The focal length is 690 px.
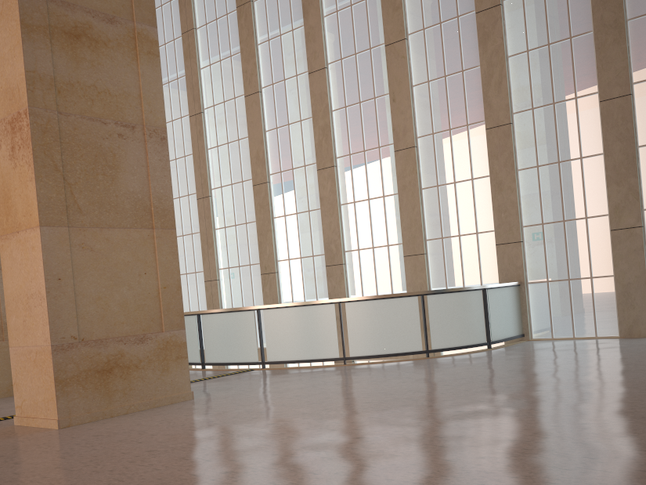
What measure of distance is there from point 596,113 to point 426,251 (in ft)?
21.2

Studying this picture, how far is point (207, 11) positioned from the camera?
29.3 meters

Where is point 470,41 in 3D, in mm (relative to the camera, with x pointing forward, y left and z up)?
(22030, -4496, 6100)

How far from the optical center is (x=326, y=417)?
10.6m

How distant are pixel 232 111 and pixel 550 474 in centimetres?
2389

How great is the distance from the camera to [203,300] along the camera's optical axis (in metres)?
29.6

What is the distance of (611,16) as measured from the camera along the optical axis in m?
19.3

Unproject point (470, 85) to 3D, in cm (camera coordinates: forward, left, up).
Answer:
(2201, -452, 478)

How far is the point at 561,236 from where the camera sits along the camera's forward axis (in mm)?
20169

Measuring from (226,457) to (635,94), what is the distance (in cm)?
1573

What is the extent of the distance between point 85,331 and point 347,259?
13576mm

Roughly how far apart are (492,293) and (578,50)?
7.14m

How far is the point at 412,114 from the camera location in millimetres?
23099

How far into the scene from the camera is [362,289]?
24403mm

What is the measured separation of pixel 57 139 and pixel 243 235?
1579 cm

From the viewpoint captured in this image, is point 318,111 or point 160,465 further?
point 318,111

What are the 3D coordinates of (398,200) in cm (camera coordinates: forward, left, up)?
(2337, -252, 139)

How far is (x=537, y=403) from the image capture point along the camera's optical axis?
1026 cm

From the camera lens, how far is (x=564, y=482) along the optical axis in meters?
6.19

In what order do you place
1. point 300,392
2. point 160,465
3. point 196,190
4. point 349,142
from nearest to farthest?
point 160,465 → point 300,392 → point 349,142 → point 196,190

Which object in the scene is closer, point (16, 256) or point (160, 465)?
point (160, 465)

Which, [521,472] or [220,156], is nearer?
[521,472]

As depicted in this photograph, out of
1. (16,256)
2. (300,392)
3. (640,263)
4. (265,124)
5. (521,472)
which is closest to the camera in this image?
(521,472)
